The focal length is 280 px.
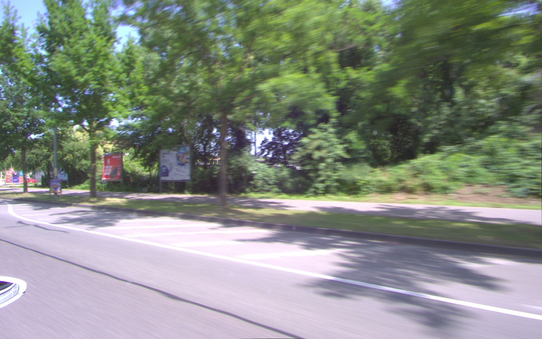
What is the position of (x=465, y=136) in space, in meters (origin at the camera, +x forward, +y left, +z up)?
(16.88, -11.82, 2.27)

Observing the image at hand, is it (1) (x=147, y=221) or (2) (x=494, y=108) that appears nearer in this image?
(1) (x=147, y=221)

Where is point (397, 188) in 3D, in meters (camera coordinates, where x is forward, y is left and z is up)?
(13.32, -6.05, -0.62)

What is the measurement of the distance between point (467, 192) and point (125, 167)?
31235 mm

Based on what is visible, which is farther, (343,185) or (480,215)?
(343,185)

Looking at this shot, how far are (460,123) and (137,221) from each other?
18.9 m

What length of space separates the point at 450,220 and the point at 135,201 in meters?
14.2

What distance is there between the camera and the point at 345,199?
43.8 feet

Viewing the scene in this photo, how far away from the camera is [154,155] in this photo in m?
24.1

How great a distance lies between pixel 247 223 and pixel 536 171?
1197 centimetres

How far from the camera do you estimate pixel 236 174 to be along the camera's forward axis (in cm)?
1783

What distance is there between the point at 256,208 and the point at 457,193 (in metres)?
8.71

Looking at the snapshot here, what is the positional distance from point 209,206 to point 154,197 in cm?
678

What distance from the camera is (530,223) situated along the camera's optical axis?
762 cm

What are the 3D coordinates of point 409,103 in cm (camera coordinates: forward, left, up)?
(780, -388, 192)

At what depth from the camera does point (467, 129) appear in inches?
683

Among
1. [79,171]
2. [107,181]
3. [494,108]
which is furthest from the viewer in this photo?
[79,171]

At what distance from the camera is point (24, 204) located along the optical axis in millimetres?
14723

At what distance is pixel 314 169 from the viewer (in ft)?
52.3

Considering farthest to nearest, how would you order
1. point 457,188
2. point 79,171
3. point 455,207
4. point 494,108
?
point 79,171 > point 494,108 > point 457,188 > point 455,207

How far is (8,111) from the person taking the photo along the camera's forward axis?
19.2 metres

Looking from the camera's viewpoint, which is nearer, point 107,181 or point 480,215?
point 480,215

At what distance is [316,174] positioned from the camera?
15.7 metres
